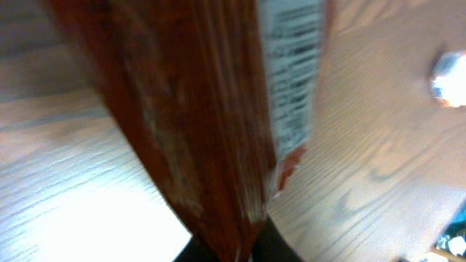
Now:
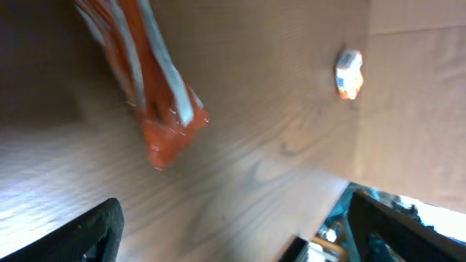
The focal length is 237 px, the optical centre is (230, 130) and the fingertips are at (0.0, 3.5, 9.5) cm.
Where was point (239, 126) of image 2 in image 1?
[324, 166]
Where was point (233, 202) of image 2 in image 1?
[326, 232]
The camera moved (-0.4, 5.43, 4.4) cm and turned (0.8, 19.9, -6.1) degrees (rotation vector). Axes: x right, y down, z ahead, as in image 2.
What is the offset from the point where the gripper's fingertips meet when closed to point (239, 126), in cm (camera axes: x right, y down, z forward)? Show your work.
Match in image 1: (324, 166)
Lens distortion: small
With the camera's turn undone = (324, 166) rotated by (-0.8, -19.9, 6.1) degrees = (233, 172)
Parallax in y = 172 − 126 = 46 px
Pixels from centre = 172 − 130 = 42 px
Depth = (focal length × move down − pixels from centre × move ahead) / parallax = (237 × 5.43 − 42 × 4.4) / 46 = (1286.91 − 184.8) / 46 = 1102.11 / 46 = 24.0 cm
Right of the camera = (x − centre x) × depth / focal length = (239 − 230) × 24.0 / 237 = 0.9 cm
Down from the camera = (y − centre y) × depth / focal length = (126 − 130) × 24.0 / 237 = -0.4 cm
Offset = (right, down, depth) − fingertips = (0.9, -0.4, 24.0) − (0.0, 3.5, 9.5) = (0.9, -3.9, 14.5) cm
Between the fingers? no
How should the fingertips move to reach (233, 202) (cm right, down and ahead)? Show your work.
Match in image 1: (326, 232)
Lens distortion: small
With the camera's turn undone = (326, 232) rotated by (-0.8, -19.9, 6.1) degrees = (229, 234)
Parallax in y = 234 − 202 = 32 px
Pixels from centre = 234 − 130 = 104 px
Depth = (focal length × move down − pixels from centre × move ahead) / parallax = (237 × 5.43 − 104 × 4.4) / 32 = (1286.91 − 457.6) / 32 = 829.31 / 32 = 25.9 cm
Right of the camera = (x − centre x) × depth / focal length = (233 − 230) × 25.9 / 237 = 0.3 cm
Down from the camera = (y − centre y) × depth / focal length = (202 − 130) × 25.9 / 237 = 7.9 cm
Offset = (right, down, depth) − fingertips = (0.3, 7.9, 25.9) − (0.0, 3.5, 9.5) = (0.3, 4.4, 16.4) cm
Between the fingers? no
